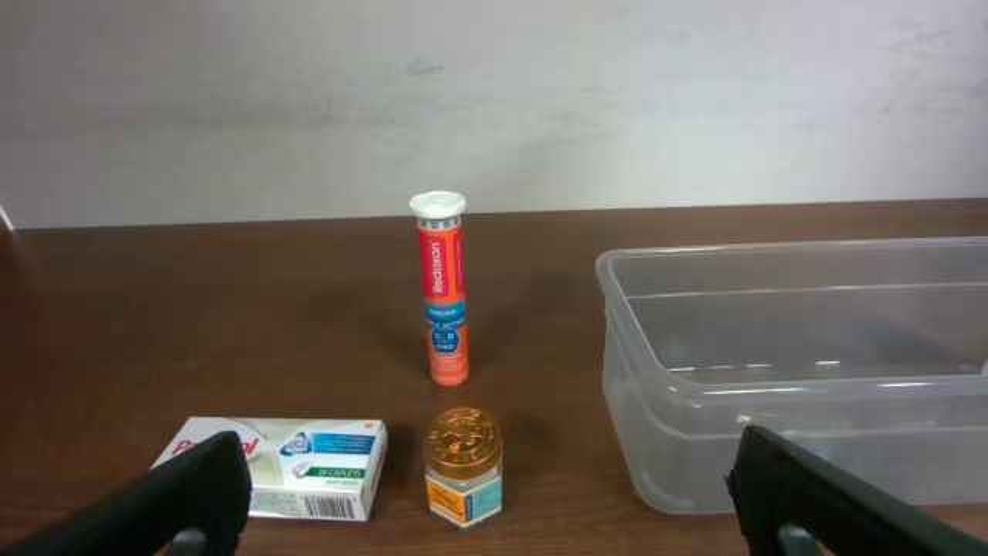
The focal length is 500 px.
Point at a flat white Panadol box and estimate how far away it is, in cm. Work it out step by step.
Position in the image: (286, 467)
Edges: (268, 518), (269, 419)
Size in the image = √((269 − 268)² + (518 − 419)²) = 99 px
Actual size ≈ 5.4 cm
Depth = focal length × actual size ÷ size in the image = 500 × 5.4 ÷ 99 = 27.3 cm
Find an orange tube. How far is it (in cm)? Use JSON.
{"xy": [442, 294], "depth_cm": 31.7}
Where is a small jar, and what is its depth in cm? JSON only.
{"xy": [465, 462], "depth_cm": 24.0}
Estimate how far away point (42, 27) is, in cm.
50.4
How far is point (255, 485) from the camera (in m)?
0.254
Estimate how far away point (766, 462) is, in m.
0.084
